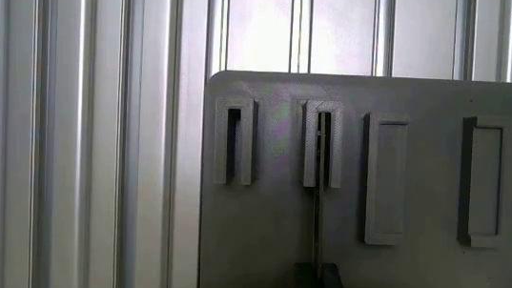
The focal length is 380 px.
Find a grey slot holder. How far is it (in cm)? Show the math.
Pixel: (488, 143)
Endpoints: (483, 246), (490, 116)
Size in the image = sqrt((490 - 483)**2 + (246 - 116)**2) = 130 px
Physical size ~ 5.8 cm
Depth = focal length * physical size / size in the image = 380 * 5.8 / 130 = 17.0 cm
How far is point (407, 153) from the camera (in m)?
0.173
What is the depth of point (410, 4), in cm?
18.0
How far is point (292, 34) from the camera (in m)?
0.180
